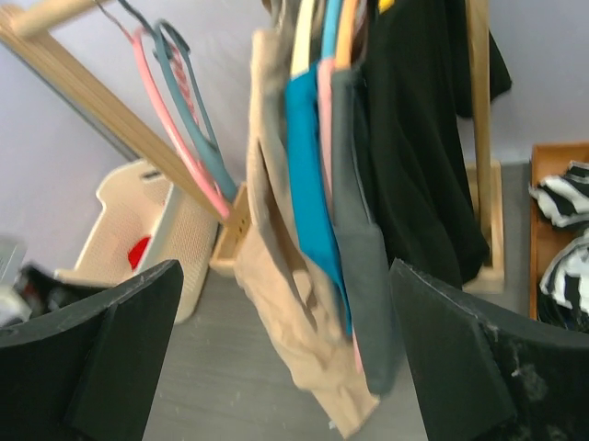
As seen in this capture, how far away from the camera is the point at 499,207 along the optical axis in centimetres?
59.8

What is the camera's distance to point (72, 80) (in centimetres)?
50.8

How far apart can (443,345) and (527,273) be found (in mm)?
581

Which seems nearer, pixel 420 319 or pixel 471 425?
pixel 471 425

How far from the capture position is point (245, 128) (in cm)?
83.0

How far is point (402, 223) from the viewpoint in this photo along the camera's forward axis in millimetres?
285

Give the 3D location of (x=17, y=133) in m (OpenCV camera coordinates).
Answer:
(-0.583, -0.195, 0.765)

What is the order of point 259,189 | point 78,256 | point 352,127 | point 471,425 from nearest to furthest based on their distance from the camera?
1. point 471,425
2. point 352,127
3. point 259,189
4. point 78,256

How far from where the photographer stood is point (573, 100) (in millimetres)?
589

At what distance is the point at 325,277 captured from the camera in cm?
36.9

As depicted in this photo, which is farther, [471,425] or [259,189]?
[259,189]

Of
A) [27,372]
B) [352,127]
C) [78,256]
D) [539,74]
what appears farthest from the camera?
[78,256]

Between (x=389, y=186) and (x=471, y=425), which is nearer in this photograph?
(x=471, y=425)

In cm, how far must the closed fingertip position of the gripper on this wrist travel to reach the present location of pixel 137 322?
6.1

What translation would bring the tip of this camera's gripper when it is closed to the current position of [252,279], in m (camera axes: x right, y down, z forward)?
(-0.072, 0.093, 0.580)

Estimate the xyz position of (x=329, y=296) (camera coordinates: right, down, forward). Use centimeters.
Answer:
(4.3, 7.8, 39.3)

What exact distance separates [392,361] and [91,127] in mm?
914

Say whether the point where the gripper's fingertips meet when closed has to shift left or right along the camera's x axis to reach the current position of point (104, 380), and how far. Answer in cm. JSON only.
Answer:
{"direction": "left", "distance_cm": 4.4}

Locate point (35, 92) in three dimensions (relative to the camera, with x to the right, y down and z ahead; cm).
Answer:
(-56.7, -29.6, 79.8)

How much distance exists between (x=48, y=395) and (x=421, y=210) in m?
0.28

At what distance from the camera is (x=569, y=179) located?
51.6 centimetres

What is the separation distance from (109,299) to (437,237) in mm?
274

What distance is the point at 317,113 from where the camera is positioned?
28.1 centimetres

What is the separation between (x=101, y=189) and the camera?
0.91m

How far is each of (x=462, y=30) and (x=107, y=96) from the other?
49.7 centimetres

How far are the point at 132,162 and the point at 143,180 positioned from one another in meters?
0.10

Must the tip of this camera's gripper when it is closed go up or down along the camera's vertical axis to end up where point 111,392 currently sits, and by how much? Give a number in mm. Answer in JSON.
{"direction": "down", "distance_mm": 26}
